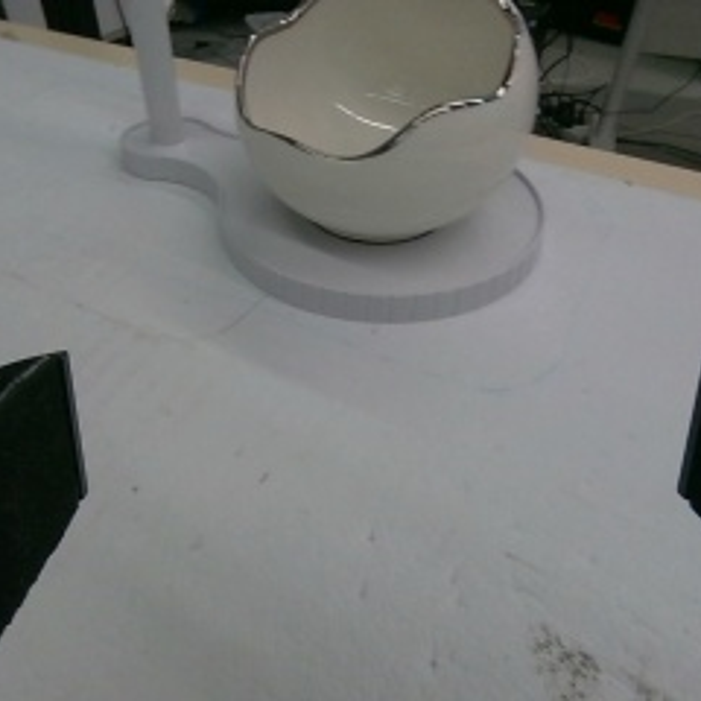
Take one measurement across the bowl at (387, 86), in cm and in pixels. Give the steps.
Real span ≈ 12.5 cm
Edges: (238, 121), (533, 121)
Span in pixels = 533 - 238 = 295 px
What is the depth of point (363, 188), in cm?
25.5
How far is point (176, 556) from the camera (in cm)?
20.2
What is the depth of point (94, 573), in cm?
19.7
